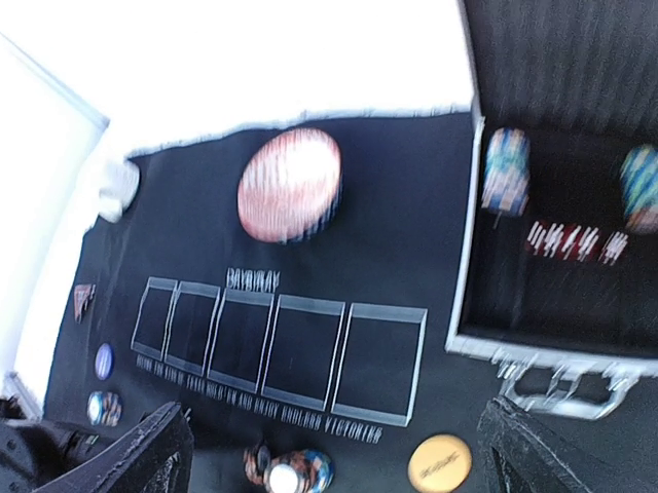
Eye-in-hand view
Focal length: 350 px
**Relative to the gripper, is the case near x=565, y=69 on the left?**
no

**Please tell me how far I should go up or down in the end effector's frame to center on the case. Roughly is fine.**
In the end effector frame, the vertical misalignment between the approach axis and the case is 121 millimetres up.

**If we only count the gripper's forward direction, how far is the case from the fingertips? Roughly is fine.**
Counting only the direction the gripper points, the case is ahead of the jaw tips by 174 millimetres.

